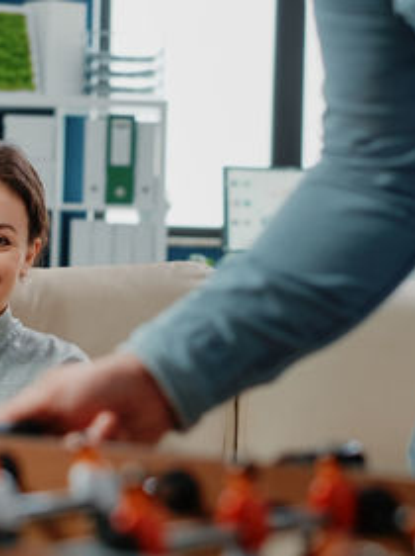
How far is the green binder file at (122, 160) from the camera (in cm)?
377.1
